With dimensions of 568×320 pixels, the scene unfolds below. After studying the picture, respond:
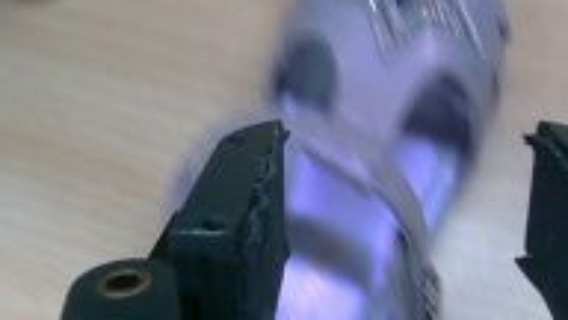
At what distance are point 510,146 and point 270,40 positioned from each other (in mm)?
87

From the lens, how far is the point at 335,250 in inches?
6.07

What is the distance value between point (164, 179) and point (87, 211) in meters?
0.03

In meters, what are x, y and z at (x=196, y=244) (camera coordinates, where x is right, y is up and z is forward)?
(-0.009, -0.009, 0.073)

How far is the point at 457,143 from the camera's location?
0.18 meters

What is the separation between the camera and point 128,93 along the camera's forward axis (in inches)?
8.45

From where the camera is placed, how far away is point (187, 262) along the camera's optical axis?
0.07 meters

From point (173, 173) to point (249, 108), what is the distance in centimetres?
3.2

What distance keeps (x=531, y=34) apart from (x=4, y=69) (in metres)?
0.18

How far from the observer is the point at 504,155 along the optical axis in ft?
0.66

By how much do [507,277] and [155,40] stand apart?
0.14m

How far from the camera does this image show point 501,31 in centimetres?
20.3

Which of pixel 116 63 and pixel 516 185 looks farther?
pixel 116 63

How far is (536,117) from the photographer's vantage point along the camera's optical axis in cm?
20.3

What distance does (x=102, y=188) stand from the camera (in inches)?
8.07

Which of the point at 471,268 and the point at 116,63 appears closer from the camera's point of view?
the point at 471,268

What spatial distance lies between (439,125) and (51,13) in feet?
0.45

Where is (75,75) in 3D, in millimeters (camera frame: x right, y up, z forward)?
(-67, 28, 218)

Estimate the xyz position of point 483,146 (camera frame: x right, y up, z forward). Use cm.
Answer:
(6.4, 0.4, 20.0)

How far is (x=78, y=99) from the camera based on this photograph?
21.5 cm
